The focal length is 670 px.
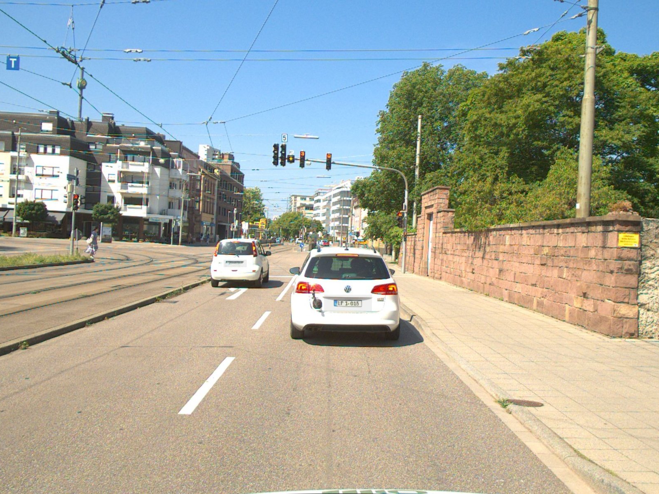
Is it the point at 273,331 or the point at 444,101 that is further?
the point at 444,101

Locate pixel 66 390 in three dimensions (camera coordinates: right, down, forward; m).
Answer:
(-2.70, 1.42, 6.90)

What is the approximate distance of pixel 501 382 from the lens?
24.4 feet

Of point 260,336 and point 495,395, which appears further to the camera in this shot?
point 260,336

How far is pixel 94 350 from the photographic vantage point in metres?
9.42

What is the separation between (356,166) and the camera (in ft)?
116

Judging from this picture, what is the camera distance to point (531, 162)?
108 ft

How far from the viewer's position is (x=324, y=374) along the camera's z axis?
25.8 ft

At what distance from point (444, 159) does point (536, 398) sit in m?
39.2

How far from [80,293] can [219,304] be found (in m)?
3.59

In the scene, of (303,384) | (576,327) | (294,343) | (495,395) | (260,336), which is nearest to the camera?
(495,395)

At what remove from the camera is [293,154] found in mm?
35006

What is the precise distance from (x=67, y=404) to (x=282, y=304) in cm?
1061

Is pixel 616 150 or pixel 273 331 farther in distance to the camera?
pixel 616 150

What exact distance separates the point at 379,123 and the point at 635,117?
822 inches

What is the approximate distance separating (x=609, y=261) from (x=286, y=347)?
5.80 m

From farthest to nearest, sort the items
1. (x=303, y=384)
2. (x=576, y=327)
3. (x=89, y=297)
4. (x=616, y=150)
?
(x=616, y=150) > (x=89, y=297) > (x=576, y=327) > (x=303, y=384)

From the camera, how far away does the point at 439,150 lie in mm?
48216

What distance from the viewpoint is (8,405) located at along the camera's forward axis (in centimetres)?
615

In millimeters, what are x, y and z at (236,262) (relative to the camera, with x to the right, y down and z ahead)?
(-2980, 460, 21419)

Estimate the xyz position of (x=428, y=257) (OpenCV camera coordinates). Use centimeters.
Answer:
(484, 48, 3235)

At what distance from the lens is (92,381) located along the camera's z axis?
24.1 feet

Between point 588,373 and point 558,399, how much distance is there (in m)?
1.73
